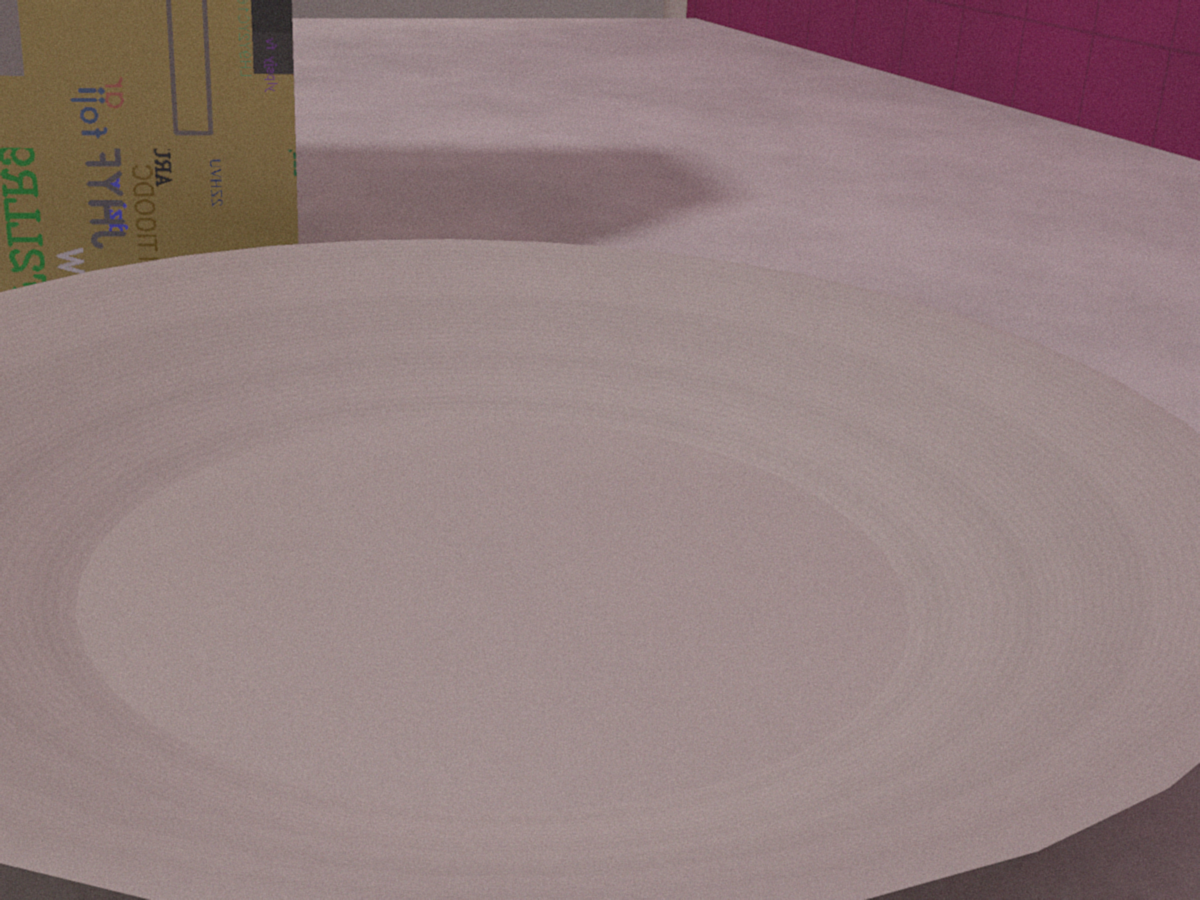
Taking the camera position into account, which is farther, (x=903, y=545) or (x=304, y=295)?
(x=304, y=295)

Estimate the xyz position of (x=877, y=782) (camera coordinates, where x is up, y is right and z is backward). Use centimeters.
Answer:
(-3.3, 2.7, -14.9)

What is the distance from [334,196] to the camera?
40.5 centimetres

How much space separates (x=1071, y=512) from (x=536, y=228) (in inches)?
8.28

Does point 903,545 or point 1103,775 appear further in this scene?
point 903,545

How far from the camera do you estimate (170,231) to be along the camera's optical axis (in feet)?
0.924

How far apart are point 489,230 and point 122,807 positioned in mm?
263

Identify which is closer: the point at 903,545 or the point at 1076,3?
the point at 903,545

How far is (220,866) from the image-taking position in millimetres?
116

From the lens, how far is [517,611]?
18.9cm

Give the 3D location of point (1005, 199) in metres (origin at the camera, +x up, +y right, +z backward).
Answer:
(0.074, 0.120, -0.444)

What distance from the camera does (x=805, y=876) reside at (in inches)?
4.51

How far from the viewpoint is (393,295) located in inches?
10.47

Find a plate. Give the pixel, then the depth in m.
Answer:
(569, 580), 0.198 m

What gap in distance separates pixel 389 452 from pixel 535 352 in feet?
0.128

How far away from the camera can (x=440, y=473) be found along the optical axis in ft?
0.748

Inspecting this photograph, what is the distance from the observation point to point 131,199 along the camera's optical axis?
0.912 feet
